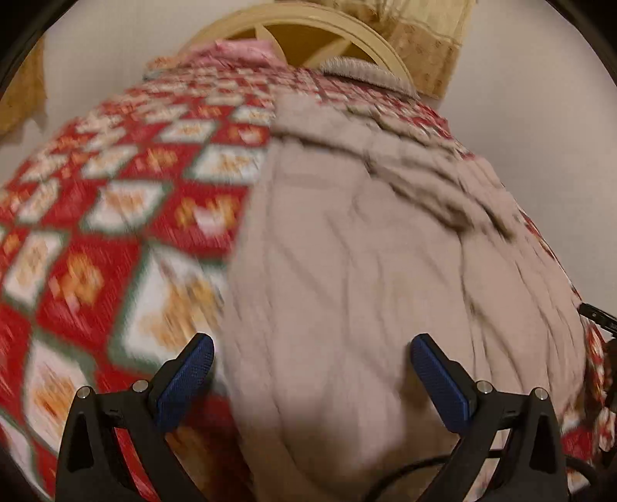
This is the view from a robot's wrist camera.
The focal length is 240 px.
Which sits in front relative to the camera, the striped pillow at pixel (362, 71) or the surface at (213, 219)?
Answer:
The surface at (213, 219)
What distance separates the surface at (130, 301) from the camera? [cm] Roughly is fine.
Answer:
11 cm
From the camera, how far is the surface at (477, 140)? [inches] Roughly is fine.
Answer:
55 in
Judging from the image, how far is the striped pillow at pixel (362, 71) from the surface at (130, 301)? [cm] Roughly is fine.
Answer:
152 cm
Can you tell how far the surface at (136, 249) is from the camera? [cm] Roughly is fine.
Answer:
14 cm
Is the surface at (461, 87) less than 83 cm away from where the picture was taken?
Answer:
Nope
